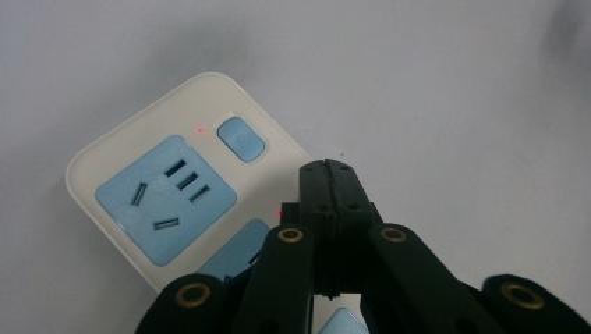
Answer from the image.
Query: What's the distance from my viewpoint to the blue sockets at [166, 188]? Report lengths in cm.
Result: 10.3 centimetres
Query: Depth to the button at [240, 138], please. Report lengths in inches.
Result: 4.5 inches
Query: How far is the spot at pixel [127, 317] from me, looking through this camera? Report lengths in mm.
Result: 112 millimetres
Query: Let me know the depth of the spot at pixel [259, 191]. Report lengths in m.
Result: 0.110 metres
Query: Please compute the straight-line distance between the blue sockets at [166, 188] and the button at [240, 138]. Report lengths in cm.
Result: 3.2 centimetres
